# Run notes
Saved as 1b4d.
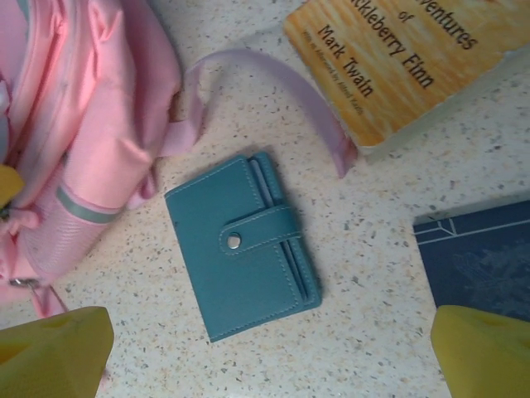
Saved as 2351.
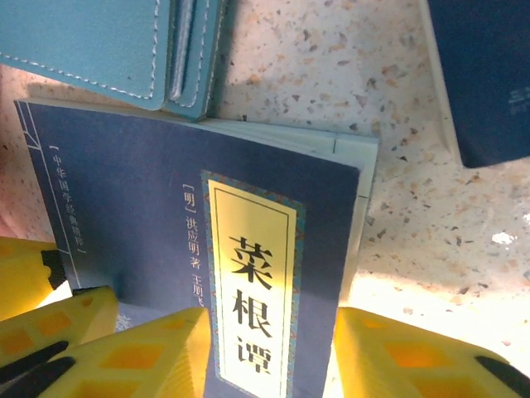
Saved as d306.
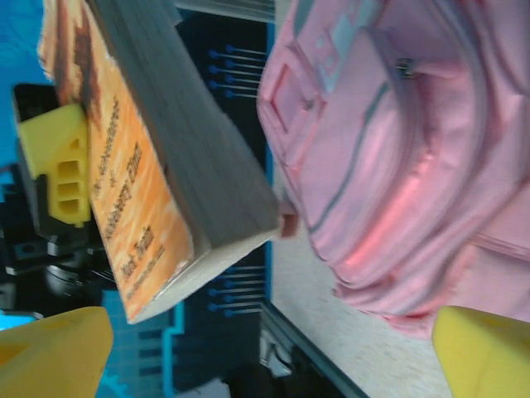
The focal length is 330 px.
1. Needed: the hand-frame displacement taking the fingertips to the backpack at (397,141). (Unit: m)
0.087 m right, 0.013 m up and 0.146 m forward
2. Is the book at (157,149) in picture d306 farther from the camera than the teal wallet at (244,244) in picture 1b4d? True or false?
False
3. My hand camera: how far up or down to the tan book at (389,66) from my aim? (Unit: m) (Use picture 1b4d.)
0.061 m up
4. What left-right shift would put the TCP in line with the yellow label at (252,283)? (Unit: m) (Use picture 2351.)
0.006 m left
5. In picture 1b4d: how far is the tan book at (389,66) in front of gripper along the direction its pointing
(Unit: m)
0.113 m
